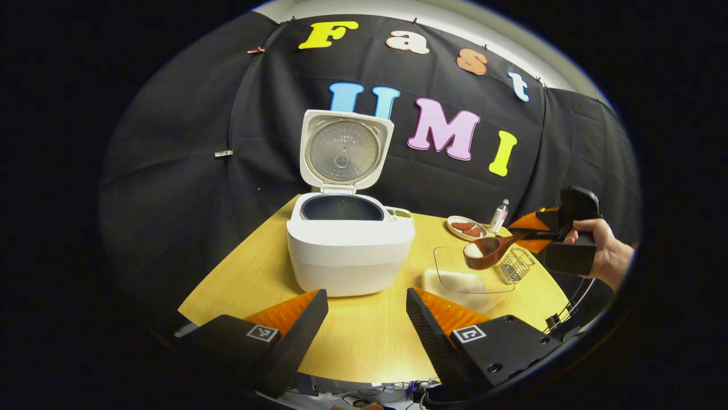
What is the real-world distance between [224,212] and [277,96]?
719mm

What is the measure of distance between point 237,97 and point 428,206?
1200mm

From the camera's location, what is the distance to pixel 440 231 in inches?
27.76

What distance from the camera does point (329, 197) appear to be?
500 millimetres

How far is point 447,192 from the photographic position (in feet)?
2.857

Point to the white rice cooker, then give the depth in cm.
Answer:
(350, 250), 26.3 cm

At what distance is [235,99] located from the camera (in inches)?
21.94

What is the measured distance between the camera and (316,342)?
222 mm

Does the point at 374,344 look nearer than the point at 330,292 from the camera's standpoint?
Yes

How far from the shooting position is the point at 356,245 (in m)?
0.262

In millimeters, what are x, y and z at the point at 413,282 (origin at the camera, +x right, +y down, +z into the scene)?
(117, 204, 409)

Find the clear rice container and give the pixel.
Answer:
(463, 279)

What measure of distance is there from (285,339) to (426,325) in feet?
0.272

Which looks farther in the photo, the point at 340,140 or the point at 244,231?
the point at 244,231

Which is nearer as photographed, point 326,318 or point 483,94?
point 326,318

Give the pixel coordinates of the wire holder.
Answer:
[515, 265]

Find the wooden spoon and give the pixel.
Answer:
(483, 251)

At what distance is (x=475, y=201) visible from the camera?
2.912ft

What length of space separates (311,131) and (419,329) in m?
0.477

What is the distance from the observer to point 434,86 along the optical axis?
631 millimetres

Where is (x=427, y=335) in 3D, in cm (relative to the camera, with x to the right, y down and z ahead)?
(3.8, 8.8, 8.3)
